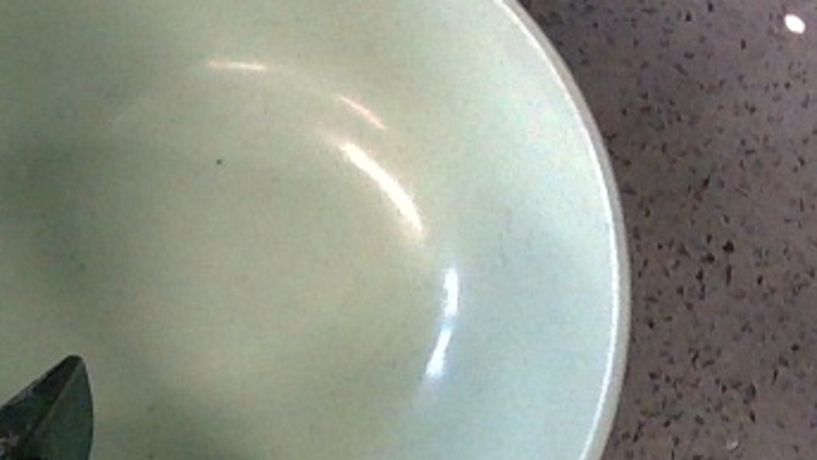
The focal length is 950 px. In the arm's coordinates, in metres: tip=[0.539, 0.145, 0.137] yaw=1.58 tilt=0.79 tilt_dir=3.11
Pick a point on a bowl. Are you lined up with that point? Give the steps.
Bowl: at (201, 129)
Spot straight below the gripper: (399, 403)
Offset right in the picture ≈ -0.043 m
Offset up in the picture ≈ 0.056 m
Picture right, in the arm's axes = (cos(yaw), sin(yaw)) = (cos(1.58), sin(1.58)) = (-0.009, 1.000)
Picture up, in the arm's axes = (-sin(yaw), cos(yaw)) = (-1.000, -0.009)
Move = offset right * picture right + offset up * picture up = -0.043 * (-0.009, 1.000) + 0.056 * (-1.000, -0.009) = (-0.056, -0.044) m
Goal = tip + move = (0.539, 0.145) + (-0.056, -0.044) = (0.483, 0.101) m
Distance to move = sqrt((-0.056)^2 + (-0.044)^2) = 0.071 m
Lined up (within 0.02 m)? 0.071 >= 0.02, so no
